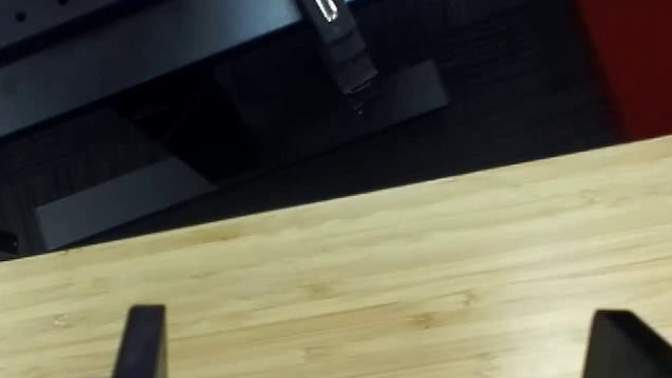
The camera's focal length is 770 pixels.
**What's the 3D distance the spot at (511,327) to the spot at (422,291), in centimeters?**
4.0

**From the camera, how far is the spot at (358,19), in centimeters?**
117.7

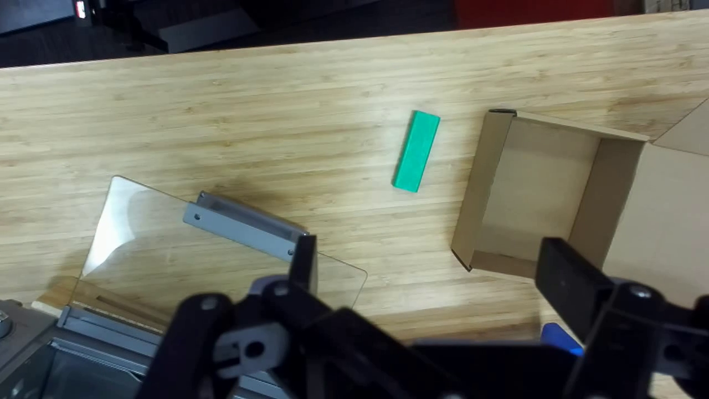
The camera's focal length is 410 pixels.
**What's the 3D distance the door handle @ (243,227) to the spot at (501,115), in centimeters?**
29.9

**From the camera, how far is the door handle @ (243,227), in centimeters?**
43.4

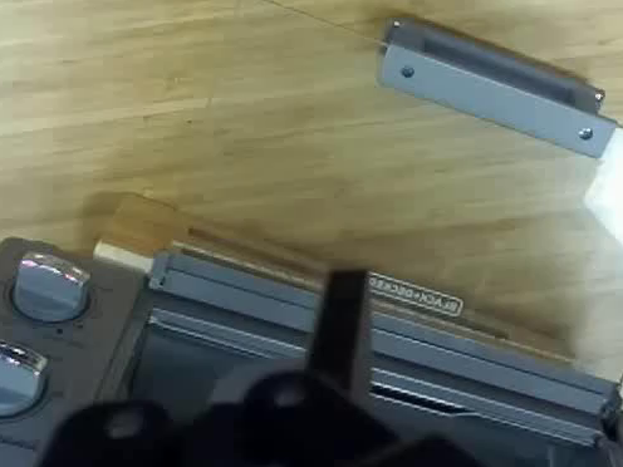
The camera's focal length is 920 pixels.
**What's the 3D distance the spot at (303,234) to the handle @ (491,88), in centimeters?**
17.9

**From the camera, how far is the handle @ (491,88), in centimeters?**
48.3

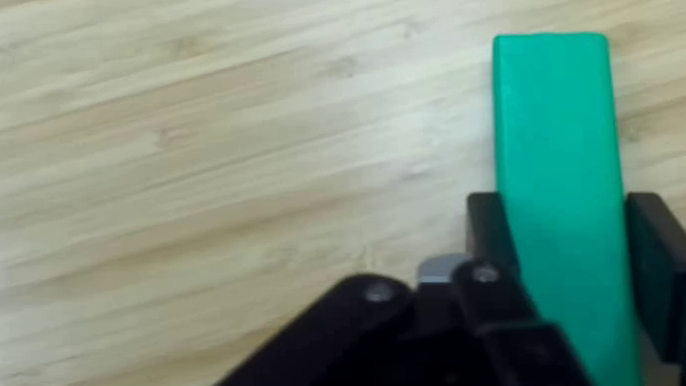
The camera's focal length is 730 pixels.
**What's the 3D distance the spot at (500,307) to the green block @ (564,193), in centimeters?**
5.4

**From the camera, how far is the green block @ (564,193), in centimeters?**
16.0

